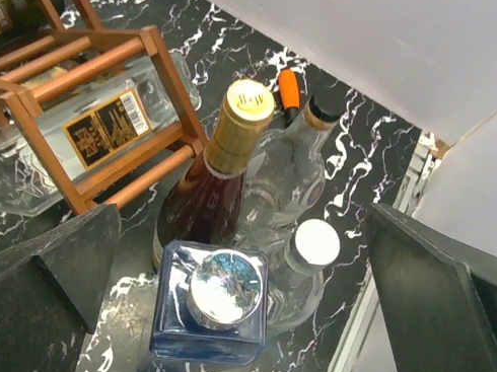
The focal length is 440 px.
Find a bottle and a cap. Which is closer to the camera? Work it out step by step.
Bottle: pixel (200, 210), depth ≈ 32.8 cm
Cap: pixel (226, 284), depth ≈ 20.4 cm
Comparison: 20.4 < 32.8
Closer: cap
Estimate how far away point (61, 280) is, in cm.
10.1
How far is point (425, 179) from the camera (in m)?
0.693
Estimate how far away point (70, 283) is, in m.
0.107
